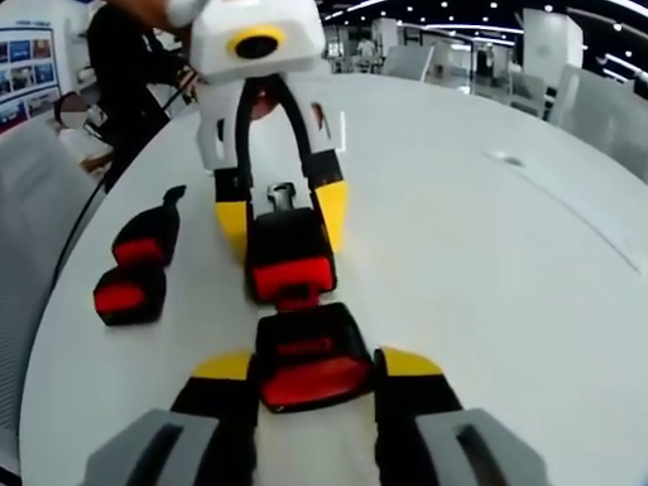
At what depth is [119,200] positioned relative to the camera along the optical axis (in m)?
0.308

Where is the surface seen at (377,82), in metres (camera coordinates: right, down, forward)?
(0.244, -0.703, 1.007)

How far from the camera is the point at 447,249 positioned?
190 millimetres

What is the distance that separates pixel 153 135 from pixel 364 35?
5972 mm

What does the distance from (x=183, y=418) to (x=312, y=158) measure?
15.5cm

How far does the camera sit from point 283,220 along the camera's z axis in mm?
179

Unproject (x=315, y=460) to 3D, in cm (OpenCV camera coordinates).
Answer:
(-0.2, 9.7, 8.9)

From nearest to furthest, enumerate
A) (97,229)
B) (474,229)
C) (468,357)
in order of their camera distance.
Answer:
(468,357)
(474,229)
(97,229)

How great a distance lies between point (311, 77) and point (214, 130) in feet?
0.232

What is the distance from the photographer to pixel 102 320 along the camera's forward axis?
13.0 centimetres

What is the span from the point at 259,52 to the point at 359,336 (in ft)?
0.475

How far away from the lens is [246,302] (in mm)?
163

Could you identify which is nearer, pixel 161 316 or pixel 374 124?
pixel 161 316

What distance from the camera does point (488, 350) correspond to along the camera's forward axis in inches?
4.82

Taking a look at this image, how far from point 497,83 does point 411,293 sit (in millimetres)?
6350

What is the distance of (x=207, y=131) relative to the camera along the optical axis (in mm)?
148

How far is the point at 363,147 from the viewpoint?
36.4 centimetres

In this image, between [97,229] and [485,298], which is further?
[97,229]

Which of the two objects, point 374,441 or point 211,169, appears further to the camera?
point 211,169

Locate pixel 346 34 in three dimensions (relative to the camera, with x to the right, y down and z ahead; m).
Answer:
(0.618, -4.828, 4.799)

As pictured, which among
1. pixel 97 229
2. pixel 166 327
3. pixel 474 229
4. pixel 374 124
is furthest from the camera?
pixel 374 124

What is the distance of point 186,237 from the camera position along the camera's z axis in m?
0.221

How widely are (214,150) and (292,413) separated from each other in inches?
6.22
